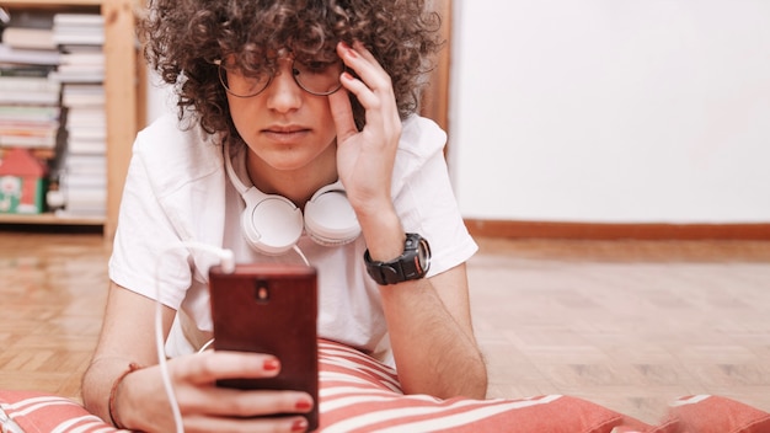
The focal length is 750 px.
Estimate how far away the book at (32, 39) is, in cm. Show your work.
Endpoints: (2, 37), (54, 39)
True size ≈ 19.0 cm
Size in pixels = sqrt((54 - 2)^2 + (39 - 37)^2) = 52 px
Distance = focal length * true size / size in pixels = 750 * 19.0 / 52 = 274.0 cm
